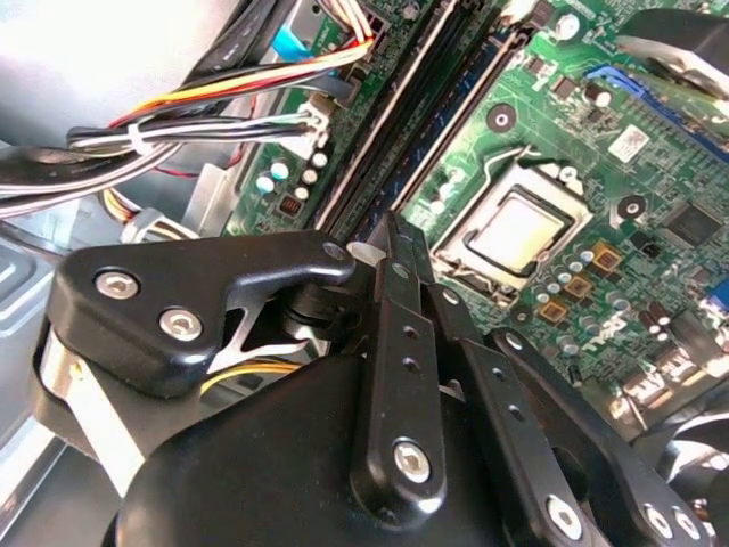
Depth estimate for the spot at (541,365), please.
Roughly 117 millimeters from the viewpoint.
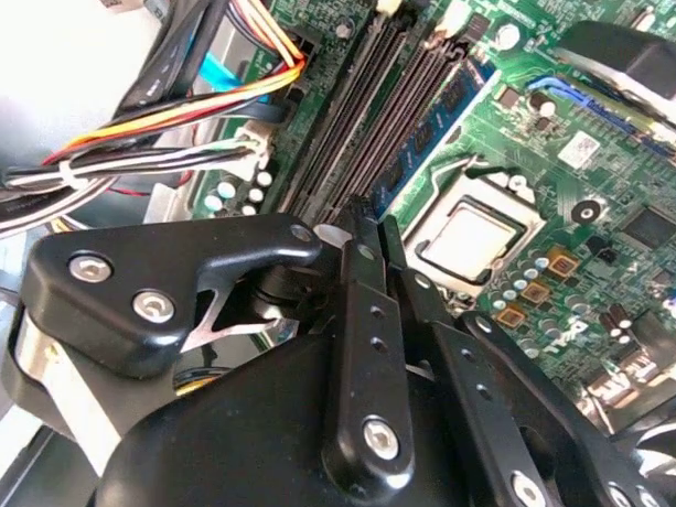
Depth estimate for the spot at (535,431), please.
Roughly 93 millimeters from the viewpoint.
